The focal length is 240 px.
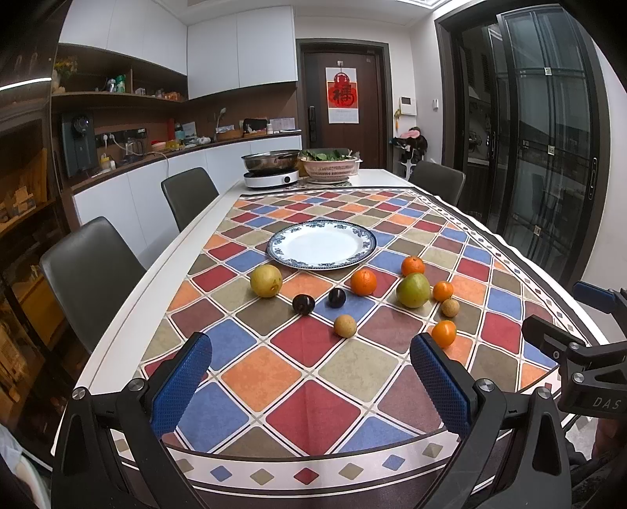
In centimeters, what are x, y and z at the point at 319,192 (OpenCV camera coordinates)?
(3.1, -27.6, 87.1)

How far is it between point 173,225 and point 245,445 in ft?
4.867

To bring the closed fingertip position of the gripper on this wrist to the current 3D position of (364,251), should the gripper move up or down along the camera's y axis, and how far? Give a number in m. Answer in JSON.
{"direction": "up", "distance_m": 0.061}

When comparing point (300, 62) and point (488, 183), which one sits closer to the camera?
point (488, 183)

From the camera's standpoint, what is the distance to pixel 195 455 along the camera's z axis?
153 millimetres

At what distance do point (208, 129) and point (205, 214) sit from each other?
1858 millimetres

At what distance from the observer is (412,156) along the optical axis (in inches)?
79.46

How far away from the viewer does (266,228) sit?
0.593 meters

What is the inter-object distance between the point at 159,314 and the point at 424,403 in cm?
38.6

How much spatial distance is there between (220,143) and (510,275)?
223.1cm

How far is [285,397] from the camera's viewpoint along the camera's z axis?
21.7 centimetres

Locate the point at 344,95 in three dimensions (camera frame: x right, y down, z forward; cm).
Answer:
(35.8, -181.2, 207.6)

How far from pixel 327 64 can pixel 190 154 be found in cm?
171.3

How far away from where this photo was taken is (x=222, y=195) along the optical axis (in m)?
0.978

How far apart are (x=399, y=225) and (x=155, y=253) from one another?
4.048 ft

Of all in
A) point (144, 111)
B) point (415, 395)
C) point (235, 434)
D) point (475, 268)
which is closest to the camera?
point (235, 434)

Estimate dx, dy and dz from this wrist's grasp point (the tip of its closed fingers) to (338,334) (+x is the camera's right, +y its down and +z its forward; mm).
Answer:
(33, 46, 147)

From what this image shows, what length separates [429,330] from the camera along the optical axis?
0.278 meters

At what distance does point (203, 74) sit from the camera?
1.476m

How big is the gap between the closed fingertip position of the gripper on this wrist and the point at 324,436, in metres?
0.128

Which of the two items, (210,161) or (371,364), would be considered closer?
(371,364)

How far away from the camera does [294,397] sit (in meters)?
0.216

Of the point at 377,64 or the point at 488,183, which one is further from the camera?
the point at 377,64

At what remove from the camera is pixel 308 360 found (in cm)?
25.7

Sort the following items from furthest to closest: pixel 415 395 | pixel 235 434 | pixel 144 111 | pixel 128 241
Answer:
pixel 144 111 → pixel 128 241 → pixel 415 395 → pixel 235 434

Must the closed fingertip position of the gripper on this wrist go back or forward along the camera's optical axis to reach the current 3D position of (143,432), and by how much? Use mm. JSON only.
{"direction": "back", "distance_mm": 89}

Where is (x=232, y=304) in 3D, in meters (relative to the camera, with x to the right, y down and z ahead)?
(-0.118, 0.058, 0.346)
